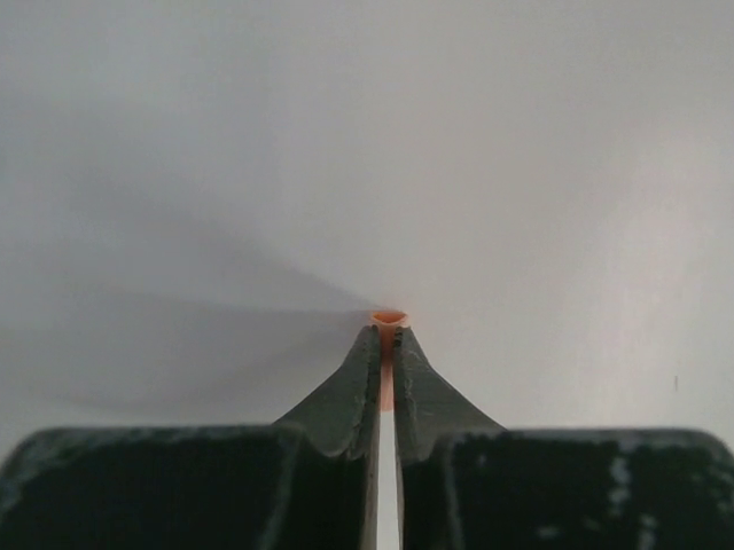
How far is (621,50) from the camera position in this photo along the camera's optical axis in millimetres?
128

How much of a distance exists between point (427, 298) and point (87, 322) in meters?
0.118

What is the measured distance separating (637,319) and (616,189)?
0.132 feet

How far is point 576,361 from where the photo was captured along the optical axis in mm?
151

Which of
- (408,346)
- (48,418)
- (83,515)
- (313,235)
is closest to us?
(83,515)

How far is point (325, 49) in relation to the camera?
0.140 metres

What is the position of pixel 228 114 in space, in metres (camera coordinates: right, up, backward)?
(-0.041, 0.048, -0.149)

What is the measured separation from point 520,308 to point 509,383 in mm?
25

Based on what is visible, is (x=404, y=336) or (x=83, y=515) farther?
(x=404, y=336)

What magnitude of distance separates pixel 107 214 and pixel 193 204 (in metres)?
0.030

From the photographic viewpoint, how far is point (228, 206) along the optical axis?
6.16 inches

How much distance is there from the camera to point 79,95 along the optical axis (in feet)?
0.508

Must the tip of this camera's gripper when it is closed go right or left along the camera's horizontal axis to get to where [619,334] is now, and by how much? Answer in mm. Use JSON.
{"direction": "right", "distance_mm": 71}

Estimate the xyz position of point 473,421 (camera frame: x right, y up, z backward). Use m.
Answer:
(0.018, -0.024, -0.081)

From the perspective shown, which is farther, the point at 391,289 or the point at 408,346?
the point at 391,289

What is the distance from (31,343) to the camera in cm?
18.1

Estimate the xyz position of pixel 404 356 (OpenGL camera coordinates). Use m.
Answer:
(0.009, -0.019, -0.115)

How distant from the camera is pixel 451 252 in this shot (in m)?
0.149

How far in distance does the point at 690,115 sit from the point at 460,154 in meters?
0.063

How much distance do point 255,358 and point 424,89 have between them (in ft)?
0.333

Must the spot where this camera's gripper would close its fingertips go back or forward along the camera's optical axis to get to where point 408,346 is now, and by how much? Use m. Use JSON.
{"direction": "back", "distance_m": 0.026}

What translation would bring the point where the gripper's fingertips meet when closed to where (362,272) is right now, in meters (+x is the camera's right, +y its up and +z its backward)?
(-0.008, 0.019, -0.006)

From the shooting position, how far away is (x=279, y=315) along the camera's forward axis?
0.535 feet

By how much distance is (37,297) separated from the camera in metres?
0.176

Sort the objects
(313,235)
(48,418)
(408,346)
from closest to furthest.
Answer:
(408,346)
(313,235)
(48,418)

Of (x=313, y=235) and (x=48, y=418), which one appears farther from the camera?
(x=48, y=418)

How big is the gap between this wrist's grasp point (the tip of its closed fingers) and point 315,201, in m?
0.046
